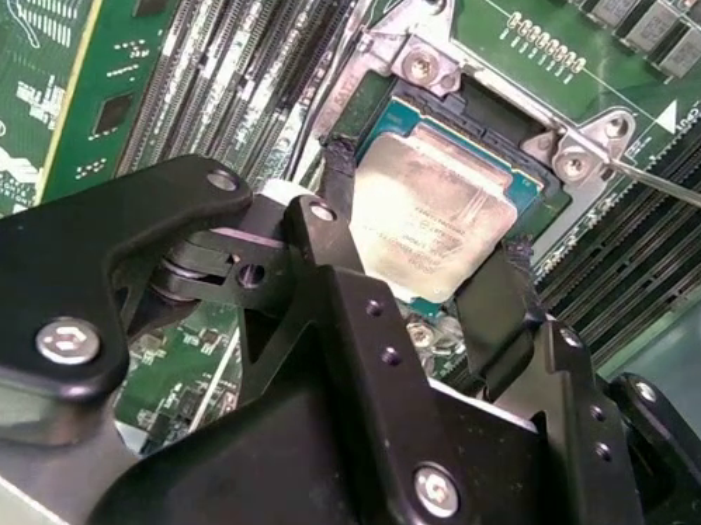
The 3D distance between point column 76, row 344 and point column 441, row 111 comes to 10 centimetres.
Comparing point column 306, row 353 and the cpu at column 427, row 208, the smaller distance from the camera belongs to point column 306, row 353.
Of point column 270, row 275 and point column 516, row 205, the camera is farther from point column 516, row 205.
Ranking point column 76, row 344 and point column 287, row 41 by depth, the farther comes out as point column 287, row 41.
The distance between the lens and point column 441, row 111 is 14 centimetres.
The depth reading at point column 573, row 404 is 9 centimetres.
